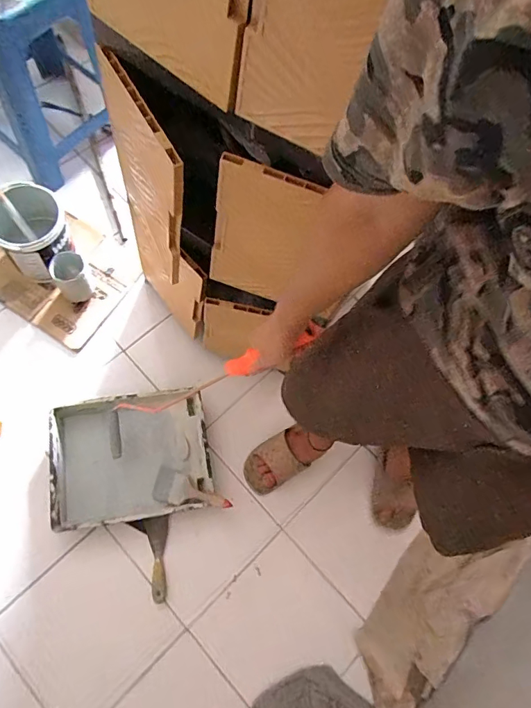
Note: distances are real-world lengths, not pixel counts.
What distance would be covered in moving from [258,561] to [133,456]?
14.59 inches

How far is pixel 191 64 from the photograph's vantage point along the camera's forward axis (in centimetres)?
66.3

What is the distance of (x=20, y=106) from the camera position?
106.2cm

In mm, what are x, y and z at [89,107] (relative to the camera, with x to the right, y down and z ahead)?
(-545, -755, 1328)

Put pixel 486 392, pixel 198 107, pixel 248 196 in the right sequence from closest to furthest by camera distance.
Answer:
pixel 486 392 → pixel 248 196 → pixel 198 107

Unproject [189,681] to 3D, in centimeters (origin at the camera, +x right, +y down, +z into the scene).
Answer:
(-16.3, 68.2, 94.0)

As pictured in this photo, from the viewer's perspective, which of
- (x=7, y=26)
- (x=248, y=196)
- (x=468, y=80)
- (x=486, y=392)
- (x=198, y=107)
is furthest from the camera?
(x=7, y=26)

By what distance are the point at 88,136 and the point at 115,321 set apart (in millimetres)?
557

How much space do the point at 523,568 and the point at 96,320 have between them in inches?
44.88

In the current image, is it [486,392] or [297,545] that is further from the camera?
[297,545]

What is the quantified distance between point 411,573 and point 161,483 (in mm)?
599

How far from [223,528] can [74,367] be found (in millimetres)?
536

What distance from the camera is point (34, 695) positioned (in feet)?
2.945

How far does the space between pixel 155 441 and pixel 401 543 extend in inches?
24.18

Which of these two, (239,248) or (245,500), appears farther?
(245,500)

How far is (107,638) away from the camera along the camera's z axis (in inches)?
37.59

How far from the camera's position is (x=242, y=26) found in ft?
1.488

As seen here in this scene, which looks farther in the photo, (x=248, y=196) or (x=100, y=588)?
(x=100, y=588)

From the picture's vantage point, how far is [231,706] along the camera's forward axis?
932 mm

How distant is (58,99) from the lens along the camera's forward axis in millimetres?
1328

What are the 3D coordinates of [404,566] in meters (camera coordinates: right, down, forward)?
(0.309, 0.482, 1.053)

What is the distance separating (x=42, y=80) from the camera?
1.343 metres

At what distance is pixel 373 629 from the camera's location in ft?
3.288
